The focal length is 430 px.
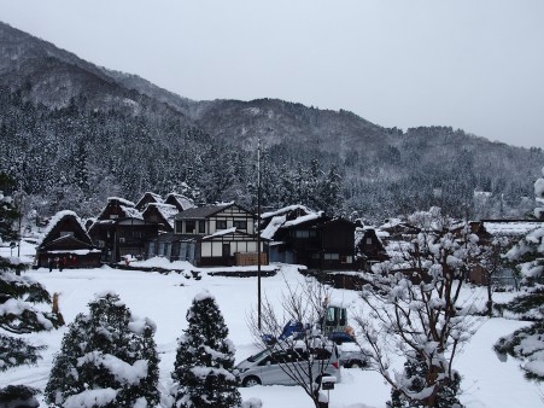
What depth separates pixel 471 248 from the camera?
39.5ft

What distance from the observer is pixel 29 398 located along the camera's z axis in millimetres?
9615

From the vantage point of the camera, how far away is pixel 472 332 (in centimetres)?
986

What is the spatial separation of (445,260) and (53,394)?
9.17 m

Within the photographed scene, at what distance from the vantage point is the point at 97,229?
5506 centimetres

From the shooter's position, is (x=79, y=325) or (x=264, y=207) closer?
(x=79, y=325)

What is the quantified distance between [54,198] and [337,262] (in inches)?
2245

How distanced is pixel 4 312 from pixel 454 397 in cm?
1049

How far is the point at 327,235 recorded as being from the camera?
47458 mm

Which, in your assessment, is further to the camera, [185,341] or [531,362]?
[185,341]

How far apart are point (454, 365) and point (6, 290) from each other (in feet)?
56.7

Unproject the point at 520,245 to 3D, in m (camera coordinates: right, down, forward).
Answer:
(4.92, 0.82, 8.57)

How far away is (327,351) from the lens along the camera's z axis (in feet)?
38.8

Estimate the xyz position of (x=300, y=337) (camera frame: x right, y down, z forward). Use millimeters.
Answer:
(750, 3452, 11245)

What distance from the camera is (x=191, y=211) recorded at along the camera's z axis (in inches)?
1921

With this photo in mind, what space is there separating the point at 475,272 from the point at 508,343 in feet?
126

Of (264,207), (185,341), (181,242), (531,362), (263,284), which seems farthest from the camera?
(264,207)

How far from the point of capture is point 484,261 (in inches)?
1289

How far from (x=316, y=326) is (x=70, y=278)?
3137cm

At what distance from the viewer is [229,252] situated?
147 ft

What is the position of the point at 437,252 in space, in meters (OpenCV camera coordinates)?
(4.13, 1.22, 10.84)

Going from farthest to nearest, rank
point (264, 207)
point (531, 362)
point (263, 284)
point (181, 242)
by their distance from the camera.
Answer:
1. point (264, 207)
2. point (181, 242)
3. point (263, 284)
4. point (531, 362)

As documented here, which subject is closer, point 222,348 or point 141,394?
point 141,394
